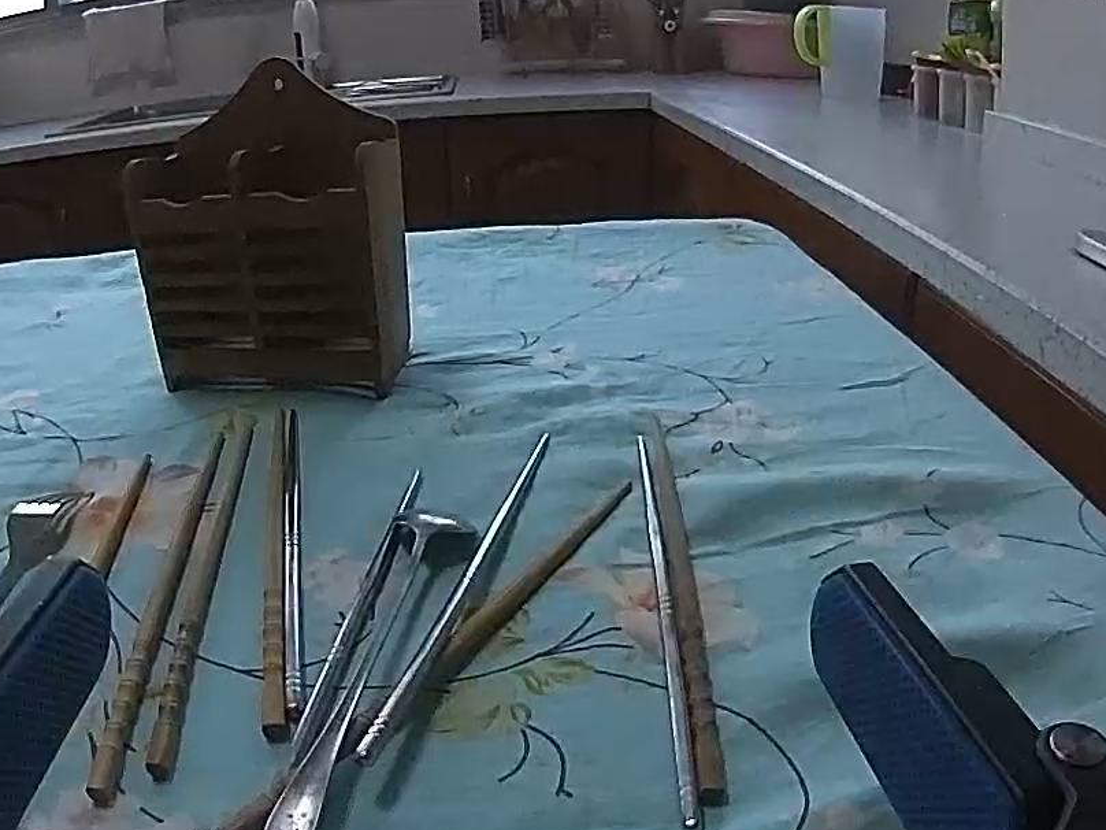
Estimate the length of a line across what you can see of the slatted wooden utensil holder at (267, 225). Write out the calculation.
True span ≈ 19.0 cm
Edges: (257, 65), (273, 385)
Span in pixels = √((273 - 257)² + (385 - 65)²) = 320 px
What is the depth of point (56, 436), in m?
0.432
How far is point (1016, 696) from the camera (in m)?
0.208
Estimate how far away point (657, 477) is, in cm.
36.1
